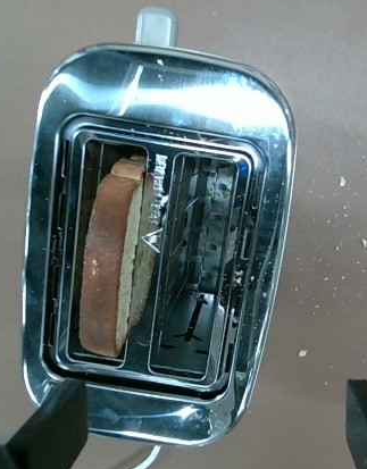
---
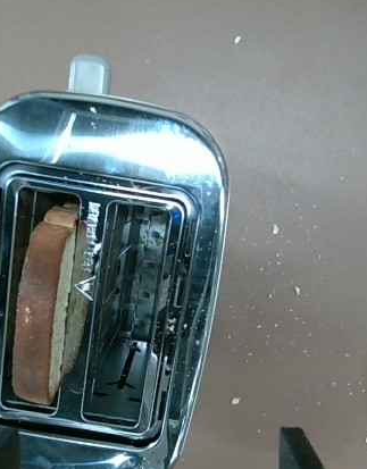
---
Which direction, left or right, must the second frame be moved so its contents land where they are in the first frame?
right
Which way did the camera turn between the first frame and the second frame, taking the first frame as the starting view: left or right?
right
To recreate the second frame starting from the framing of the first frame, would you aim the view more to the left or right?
right
